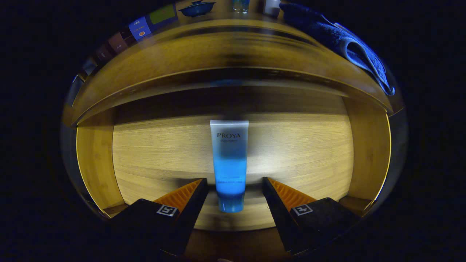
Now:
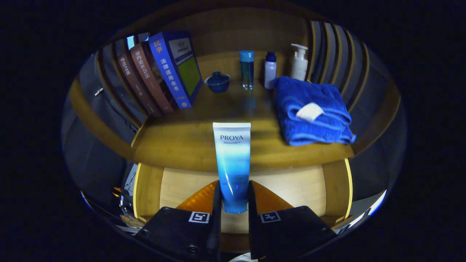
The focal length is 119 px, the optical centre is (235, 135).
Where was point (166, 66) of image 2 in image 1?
out of view
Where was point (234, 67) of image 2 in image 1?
out of view
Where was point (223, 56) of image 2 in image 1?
out of view
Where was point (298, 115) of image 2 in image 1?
out of view
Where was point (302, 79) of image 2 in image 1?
out of view
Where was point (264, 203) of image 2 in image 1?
on the gripper
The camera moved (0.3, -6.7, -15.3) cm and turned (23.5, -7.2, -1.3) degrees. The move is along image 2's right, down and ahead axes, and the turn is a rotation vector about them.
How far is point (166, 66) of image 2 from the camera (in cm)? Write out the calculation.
Match in image 1: out of view, so can't triangulate
Estimated depth ≈ 19.8 cm
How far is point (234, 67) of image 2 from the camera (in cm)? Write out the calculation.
Match in image 1: out of view, so can't triangulate
Estimated depth ≈ 35.5 cm
